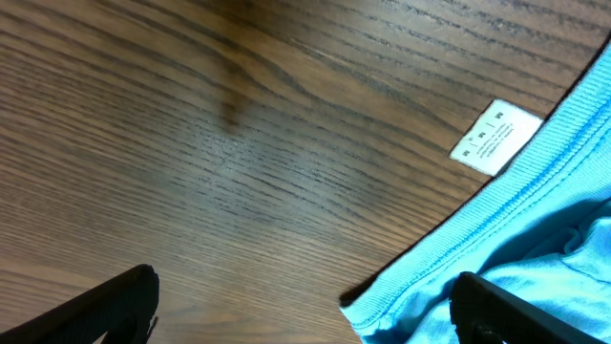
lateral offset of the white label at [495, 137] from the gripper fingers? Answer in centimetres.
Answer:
7 to the right
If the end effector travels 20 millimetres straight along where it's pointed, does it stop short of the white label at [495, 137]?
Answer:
yep
